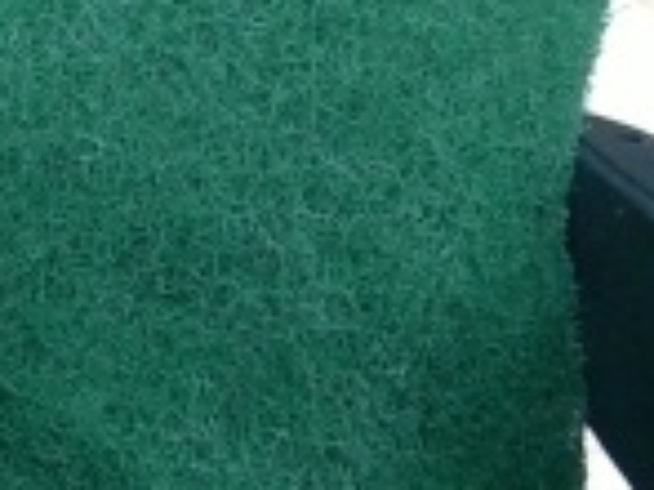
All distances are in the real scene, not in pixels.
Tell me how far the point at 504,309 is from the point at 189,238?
0.089 feet

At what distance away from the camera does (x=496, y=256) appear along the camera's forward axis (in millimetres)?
85

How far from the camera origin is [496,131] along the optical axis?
85 millimetres

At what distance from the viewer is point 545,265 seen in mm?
88

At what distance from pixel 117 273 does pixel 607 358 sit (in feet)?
0.136

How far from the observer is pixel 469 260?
8.4cm

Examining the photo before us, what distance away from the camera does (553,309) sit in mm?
89

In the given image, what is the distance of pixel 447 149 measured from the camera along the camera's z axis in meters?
0.084

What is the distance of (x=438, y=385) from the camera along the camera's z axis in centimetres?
8.3

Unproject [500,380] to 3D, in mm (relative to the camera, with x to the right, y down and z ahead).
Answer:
(14, 11, 85)

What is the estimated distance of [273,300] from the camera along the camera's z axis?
80mm

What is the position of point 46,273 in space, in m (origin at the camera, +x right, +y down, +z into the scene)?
(-0.023, 0.003, 0.079)

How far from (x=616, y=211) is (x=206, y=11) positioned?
0.124 ft
